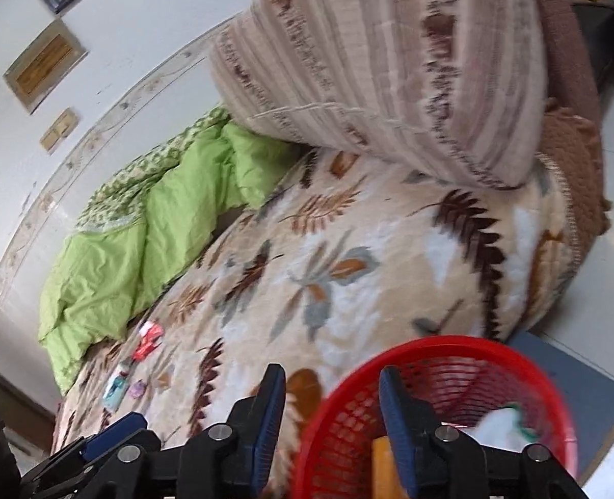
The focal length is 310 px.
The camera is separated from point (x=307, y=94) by 19 in.
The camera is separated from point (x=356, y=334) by 12 in.
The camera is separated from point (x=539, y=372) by 6 in.
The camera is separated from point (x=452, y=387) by 9 in.
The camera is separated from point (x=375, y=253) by 14 in.
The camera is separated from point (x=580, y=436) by 8 in.
